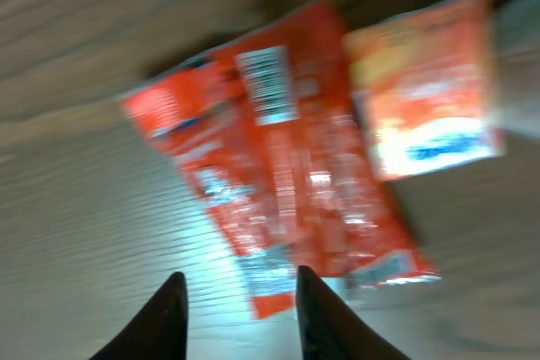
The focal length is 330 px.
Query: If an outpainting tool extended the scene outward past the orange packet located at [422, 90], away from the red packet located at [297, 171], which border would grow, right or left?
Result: right
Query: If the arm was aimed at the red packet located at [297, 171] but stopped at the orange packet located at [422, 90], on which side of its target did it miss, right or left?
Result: right
